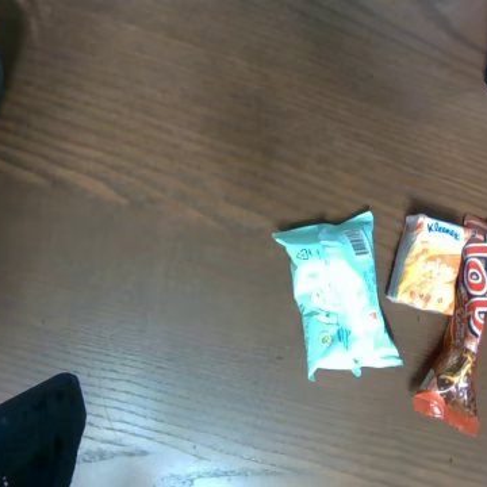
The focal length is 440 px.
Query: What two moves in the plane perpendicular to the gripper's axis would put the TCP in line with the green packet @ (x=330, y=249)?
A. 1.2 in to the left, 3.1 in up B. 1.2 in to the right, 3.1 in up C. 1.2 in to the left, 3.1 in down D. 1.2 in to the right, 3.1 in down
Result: D. 1.2 in to the right, 3.1 in down
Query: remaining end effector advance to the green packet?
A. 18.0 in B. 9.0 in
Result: B. 9.0 in
